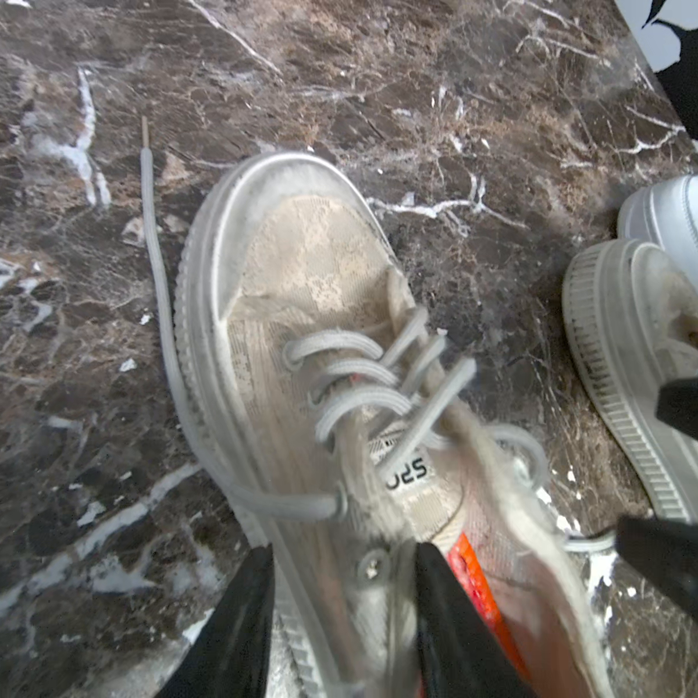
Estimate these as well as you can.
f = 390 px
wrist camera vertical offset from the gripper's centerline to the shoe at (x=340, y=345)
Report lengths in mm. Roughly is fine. 29mm up in the wrist view.
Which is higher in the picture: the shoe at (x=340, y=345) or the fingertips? The shoe at (x=340, y=345) is higher in the picture.
